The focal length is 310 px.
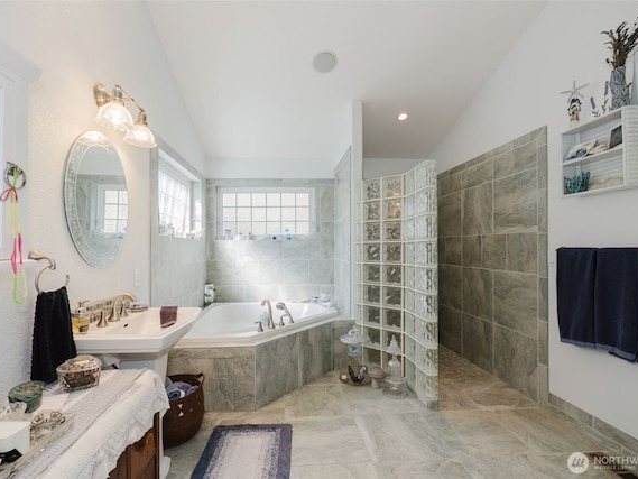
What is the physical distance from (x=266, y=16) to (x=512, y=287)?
3.04 meters

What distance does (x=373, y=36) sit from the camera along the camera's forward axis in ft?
8.67

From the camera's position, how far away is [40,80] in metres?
1.34

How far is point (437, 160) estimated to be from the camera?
161 inches

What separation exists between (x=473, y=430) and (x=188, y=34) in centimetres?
367

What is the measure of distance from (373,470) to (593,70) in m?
2.84

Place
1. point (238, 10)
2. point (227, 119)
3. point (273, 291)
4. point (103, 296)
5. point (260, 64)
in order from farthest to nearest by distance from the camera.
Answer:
point (273, 291), point (227, 119), point (260, 64), point (238, 10), point (103, 296)

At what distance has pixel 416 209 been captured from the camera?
256 centimetres

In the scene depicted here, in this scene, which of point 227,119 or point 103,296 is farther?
point 227,119

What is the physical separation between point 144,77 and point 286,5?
1208 mm

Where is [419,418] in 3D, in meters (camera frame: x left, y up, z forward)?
(-0.73, -1.30, 2.28)

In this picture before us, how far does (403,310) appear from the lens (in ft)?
9.11

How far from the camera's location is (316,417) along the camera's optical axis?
2.28 meters

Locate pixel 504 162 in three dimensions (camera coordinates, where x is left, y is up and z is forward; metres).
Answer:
(-1.66, 0.70, 2.86)

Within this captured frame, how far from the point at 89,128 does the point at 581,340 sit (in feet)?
10.6

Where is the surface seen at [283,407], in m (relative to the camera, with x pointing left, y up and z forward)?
(0.28, -1.30, 2.42)

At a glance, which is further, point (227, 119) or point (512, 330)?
point (227, 119)

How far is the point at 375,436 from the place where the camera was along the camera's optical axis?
81.4 inches

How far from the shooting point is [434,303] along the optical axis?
7.86 ft

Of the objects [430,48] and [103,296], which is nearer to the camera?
[103,296]

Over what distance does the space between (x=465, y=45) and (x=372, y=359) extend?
9.64 ft

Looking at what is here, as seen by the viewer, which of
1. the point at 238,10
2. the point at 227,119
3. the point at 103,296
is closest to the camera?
the point at 103,296

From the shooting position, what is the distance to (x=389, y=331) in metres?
2.87
